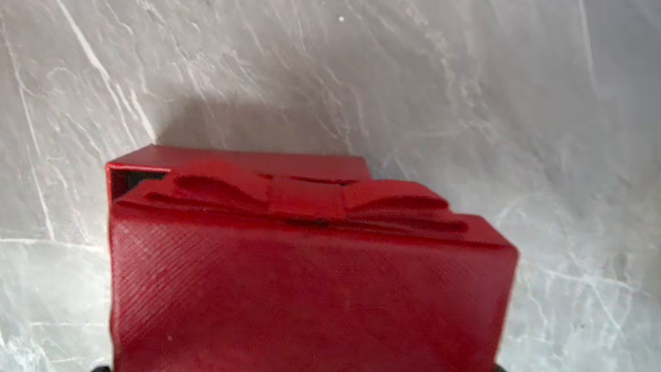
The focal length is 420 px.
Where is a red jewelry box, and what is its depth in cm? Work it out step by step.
Position in the image: (311, 305)
Endpoints: (115, 346), (496, 346)
Size in the image = 496 − 115 = 381 px
Physical size ≈ 8.0 cm
Distance from the camera = focal length × physical size / size in the image = 420 × 8.0 / 381 = 8.8 cm
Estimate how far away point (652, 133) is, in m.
0.15
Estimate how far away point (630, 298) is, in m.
0.16
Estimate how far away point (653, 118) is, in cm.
14.5
